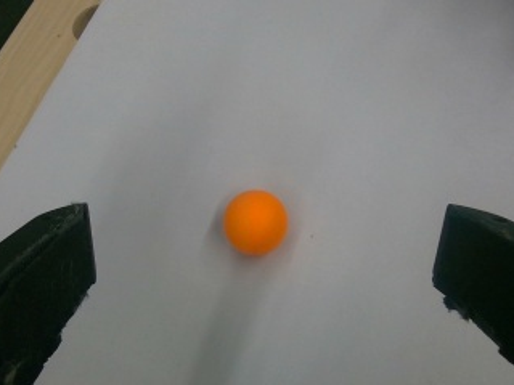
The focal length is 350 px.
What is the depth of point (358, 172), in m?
0.249
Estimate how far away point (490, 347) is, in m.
0.203
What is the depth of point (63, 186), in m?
0.281
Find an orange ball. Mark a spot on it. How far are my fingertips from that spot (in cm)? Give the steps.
Where the fingertips would meet: pixel (262, 215), depth ~ 11.4 cm
Orange ball: pixel (254, 217), depth ~ 20.8 cm
Ahead = object depth - fingertip depth = 20.8 - 11.4 = 9.4 cm
Right of the fingertips ~ 0.3 cm
Down from the fingertips ~ 0.7 cm
Straight-line distance = sqrt(ahead**2 + right**2 + down**2) = sqrt(9.4**2 + 0.3**2 + 0.7**2) = 9.4 cm
